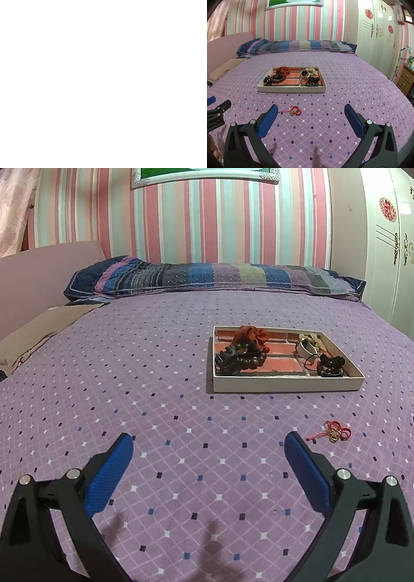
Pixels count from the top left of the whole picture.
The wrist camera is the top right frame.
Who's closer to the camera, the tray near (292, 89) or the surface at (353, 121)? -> surface at (353, 121)
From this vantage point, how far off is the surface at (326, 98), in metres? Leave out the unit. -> 0.333
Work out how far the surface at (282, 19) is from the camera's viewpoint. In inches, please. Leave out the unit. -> 50.6
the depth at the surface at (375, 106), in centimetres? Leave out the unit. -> 26.8
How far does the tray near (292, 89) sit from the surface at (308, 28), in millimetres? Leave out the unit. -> 1662
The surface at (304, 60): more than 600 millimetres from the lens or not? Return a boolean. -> True
